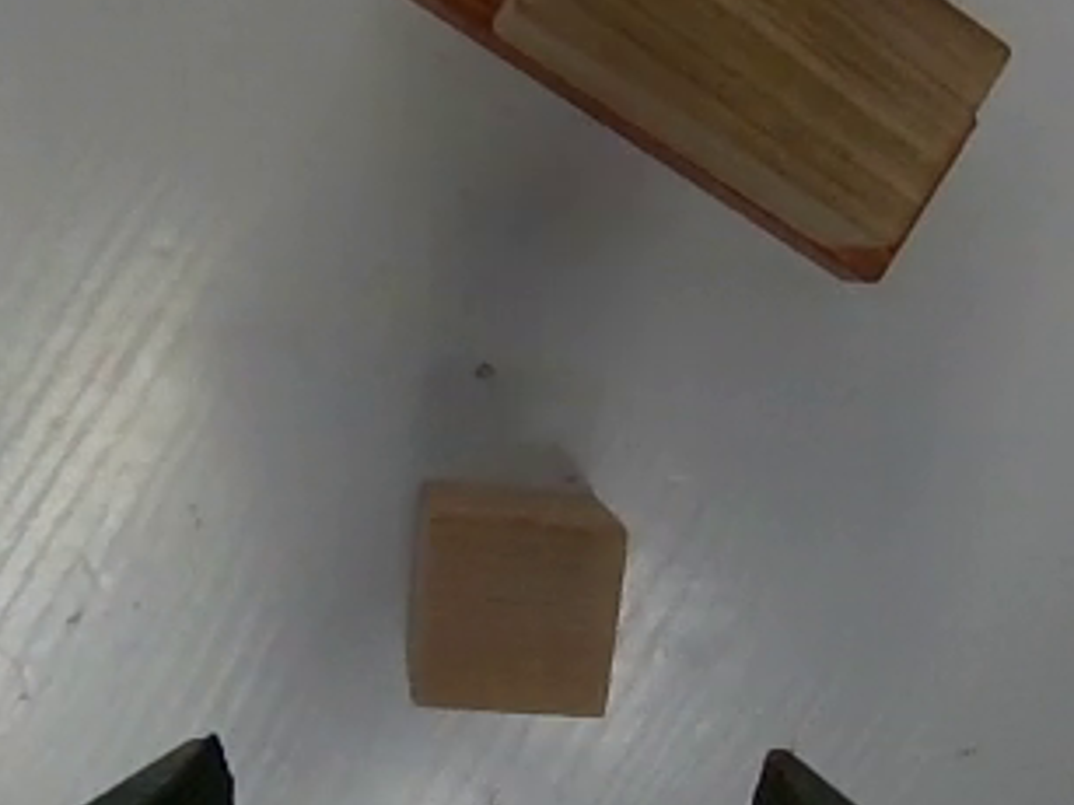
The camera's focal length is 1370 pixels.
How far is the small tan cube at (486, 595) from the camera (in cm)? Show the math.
True size ≈ 3.1 cm
Endpoints: (412, 591), (621, 604)
Apparent size = √((621 − 412)² + (604 − 591)²) = 209 px
Depth = focal length × true size ÷ apparent size = 1370 × 3.1 ÷ 209 = 20.3 cm
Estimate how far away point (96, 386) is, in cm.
21.6
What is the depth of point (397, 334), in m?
0.219
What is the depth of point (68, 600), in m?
0.224
